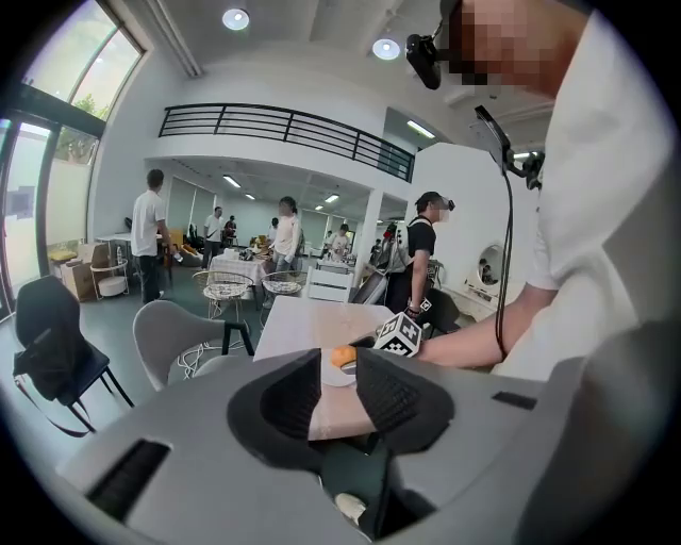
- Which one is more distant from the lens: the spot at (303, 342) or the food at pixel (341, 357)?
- The spot at (303, 342).
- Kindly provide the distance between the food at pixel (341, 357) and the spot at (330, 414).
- 14.0 cm.
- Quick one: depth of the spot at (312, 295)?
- 127.5 cm.
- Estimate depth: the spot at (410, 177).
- 354.8 cm.
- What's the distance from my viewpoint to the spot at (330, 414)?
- 29.7 cm.
